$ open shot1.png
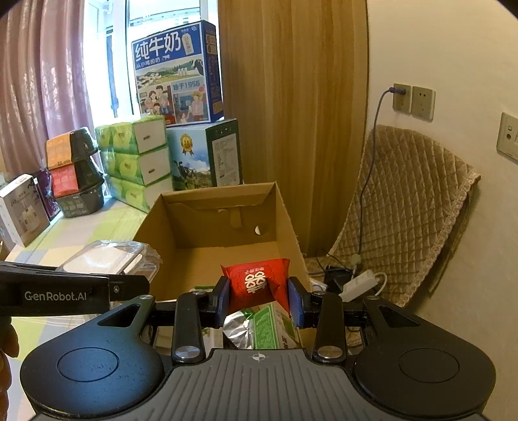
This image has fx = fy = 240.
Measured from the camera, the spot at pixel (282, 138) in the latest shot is 29.4 inches away.
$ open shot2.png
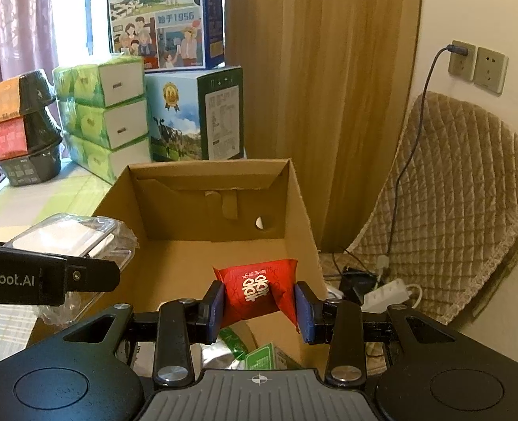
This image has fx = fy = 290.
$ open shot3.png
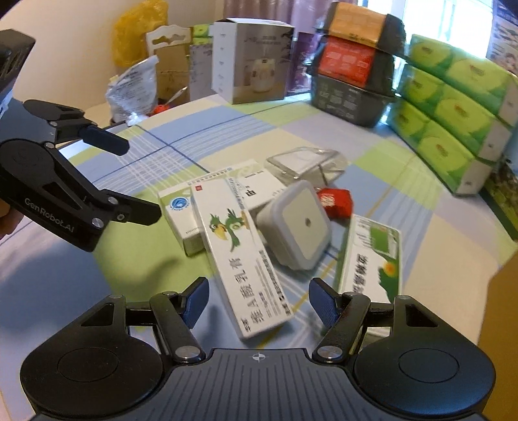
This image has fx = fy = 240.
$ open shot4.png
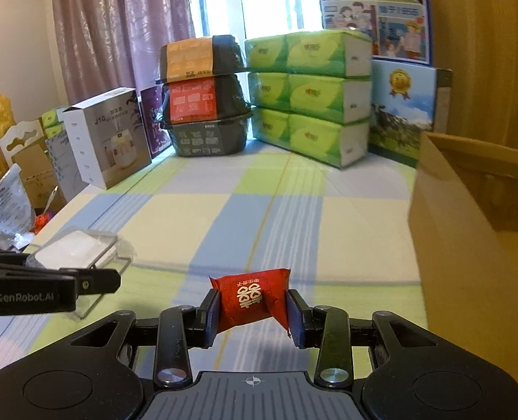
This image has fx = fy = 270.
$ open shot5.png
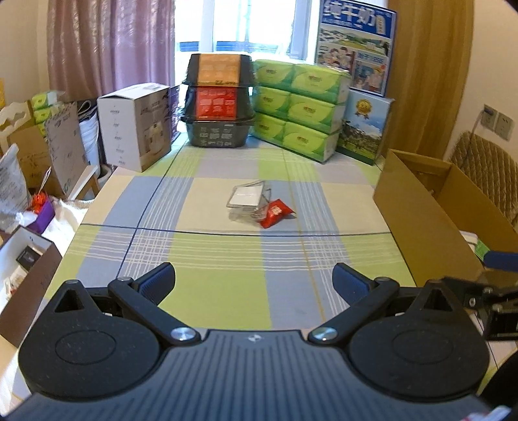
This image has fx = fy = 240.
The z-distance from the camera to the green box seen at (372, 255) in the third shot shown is 7.4 inches.
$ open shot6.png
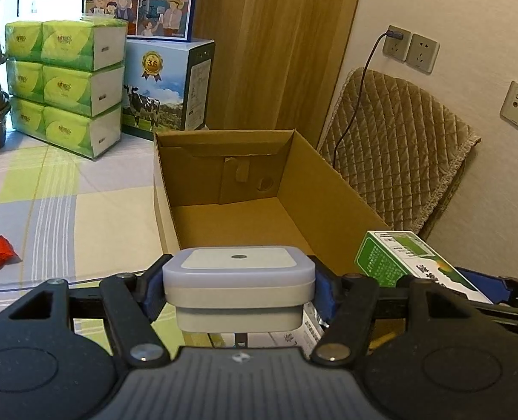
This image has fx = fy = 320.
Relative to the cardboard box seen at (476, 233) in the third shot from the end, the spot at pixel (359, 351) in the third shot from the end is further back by 1.9 inches.
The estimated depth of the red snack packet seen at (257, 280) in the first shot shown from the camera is 5.4 inches.
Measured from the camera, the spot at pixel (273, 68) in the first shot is 24.4 inches away.
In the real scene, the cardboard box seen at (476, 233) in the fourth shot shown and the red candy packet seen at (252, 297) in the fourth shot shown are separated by 5.8 inches, point to point.
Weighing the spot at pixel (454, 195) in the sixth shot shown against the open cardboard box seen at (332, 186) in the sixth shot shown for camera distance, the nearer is the open cardboard box seen at (332, 186) in the sixth shot shown.
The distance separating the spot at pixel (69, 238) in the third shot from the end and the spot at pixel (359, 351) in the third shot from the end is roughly 9.9 inches.
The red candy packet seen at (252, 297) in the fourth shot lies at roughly 5.2 inches from the camera.
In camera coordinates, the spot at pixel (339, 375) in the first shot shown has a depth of 1.9 inches.
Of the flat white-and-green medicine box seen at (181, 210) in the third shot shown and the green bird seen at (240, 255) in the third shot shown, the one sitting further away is the flat white-and-green medicine box.
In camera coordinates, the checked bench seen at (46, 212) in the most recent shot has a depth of 15.9 inches.
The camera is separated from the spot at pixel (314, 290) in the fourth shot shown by 10.6 inches.
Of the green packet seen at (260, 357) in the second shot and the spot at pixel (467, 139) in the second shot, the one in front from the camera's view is the green packet seen at (260, 357) in the second shot.
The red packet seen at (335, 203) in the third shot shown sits 9.6 inches from the camera.
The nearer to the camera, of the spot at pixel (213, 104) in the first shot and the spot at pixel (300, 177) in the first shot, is the spot at pixel (213, 104) in the first shot.
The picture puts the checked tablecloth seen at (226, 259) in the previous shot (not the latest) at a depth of 14.1 inches.
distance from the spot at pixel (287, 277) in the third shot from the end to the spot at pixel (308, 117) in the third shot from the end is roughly 16.4 inches
